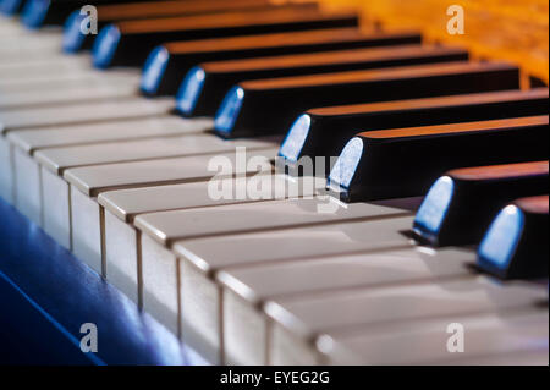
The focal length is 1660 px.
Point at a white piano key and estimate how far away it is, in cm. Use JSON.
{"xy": [388, 308], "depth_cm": 33.2}
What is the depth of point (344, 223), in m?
0.386
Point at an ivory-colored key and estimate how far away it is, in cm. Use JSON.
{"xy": [253, 218], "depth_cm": 39.1}
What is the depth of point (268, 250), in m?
0.367
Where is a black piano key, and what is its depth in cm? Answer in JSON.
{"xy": [350, 89], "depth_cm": 48.4}
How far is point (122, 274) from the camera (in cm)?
40.8
